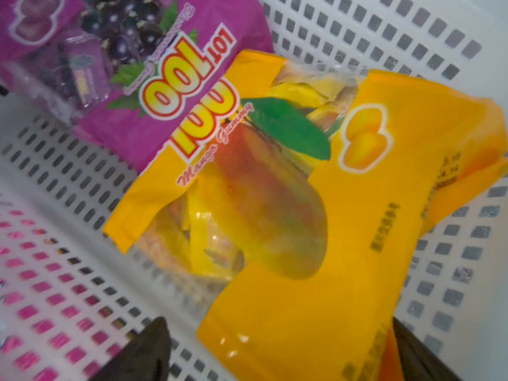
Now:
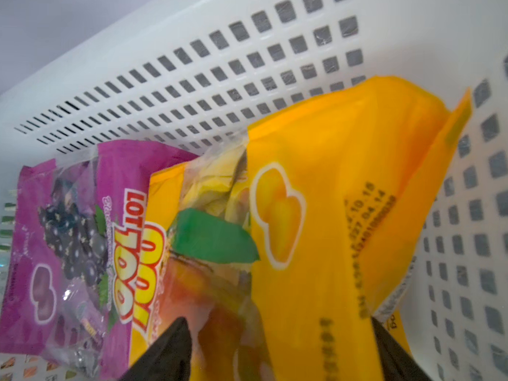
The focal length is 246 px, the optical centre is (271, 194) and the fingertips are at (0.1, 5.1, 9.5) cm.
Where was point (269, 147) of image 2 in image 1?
[383, 93]
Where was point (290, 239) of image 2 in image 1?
[366, 160]
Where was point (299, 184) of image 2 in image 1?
[394, 130]
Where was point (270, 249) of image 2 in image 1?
[343, 157]
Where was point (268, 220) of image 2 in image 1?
[351, 140]
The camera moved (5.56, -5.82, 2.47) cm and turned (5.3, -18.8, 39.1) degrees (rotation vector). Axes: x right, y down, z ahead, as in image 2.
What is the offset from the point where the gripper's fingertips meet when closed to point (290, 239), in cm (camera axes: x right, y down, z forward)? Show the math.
Same point in image 1: (366, 160)
Lens distortion: small
Corrected for the turn = (366, 160) rotated by (-5.3, 18.8, -39.1) degrees = (420, 88)
Disparity in y = 88 - 239 = -151 px
Pixels from centre = 88 - 194 = -106 px
Depth = (focal length * move down - pixels from centre * move ahead) / disparity = (246 * (-5.82) - (-106) * 2.47) / (-151) = (-1431.72 - (-261.82)) / (-151) = -1169.9 / (-151) = 7.7 cm
Right of the camera = (x - centre x) * depth / focal length = (290 - 271) * 7.7 / 246 = 0.6 cm
Down from the camera = (y - centre y) * depth / focal length = (239 - 194) * 7.7 / 246 = 1.4 cm
From the fingertips = (right, down, depth) - fingertips = (0.6, 1.4, 7.7) - (0.1, 5.1, 9.5) = (0.5, -3.7, -1.8) cm
Would closing now pinch that exact spot? no
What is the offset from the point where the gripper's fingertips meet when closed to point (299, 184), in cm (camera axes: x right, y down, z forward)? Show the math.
Same point in image 1: (394, 130)
Lens distortion: small
Corrected for the turn = (394, 130) rotated by (-5.3, 18.8, -39.1) degrees = (424, 39)
Disparity in y = 39 - 184 = -145 px
Pixels from centre = 39 - 194 = -155 px
Depth = (focal length * move down - pixels from centre * move ahead) / disparity = (246 * (-5.82) - (-155) * 2.47) / (-145) = (-1431.72 - (-382.85)) / (-145) = -1048.87 / (-145) = 7.2 cm
Right of the camera = (x - centre x) * depth / focal length = (299 - 271) * 7.2 / 246 = 0.8 cm
Down from the camera = (y - centre y) * depth / focal length = (184 - 194) * 7.2 / 246 = -0.3 cm
From the fingertips = (right, down, depth) - fingertips = (0.8, -0.3, 7.2) - (0.1, 5.1, 9.5) = (0.7, -5.4, -2.3) cm
Would closing now pinch that exact spot? no
